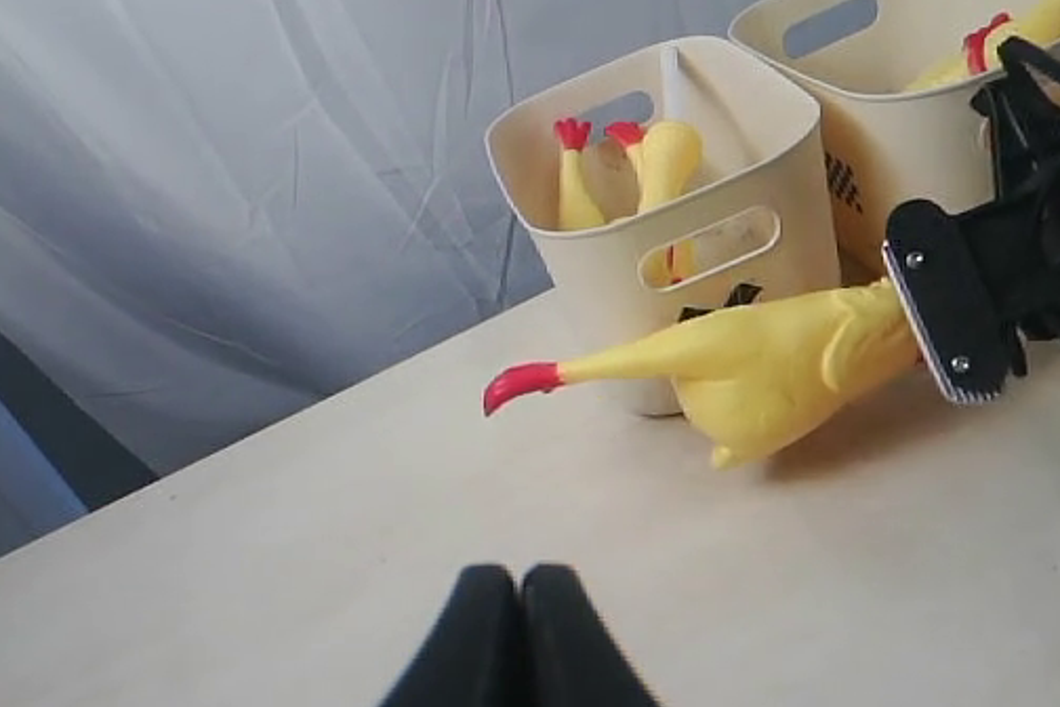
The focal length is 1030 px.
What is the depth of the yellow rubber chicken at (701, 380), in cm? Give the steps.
Actual size ≈ 8.0 cm
Edges: (686, 323), (725, 465)
Apparent size = √((725 - 686)² + (465 - 323)²) = 147 px
Distance from the camera = focal length × actual size / apparent size = 1030 × 8.0 / 147 = 56.1 cm
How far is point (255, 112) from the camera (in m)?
0.852
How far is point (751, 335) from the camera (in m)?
0.526
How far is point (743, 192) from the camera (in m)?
0.547
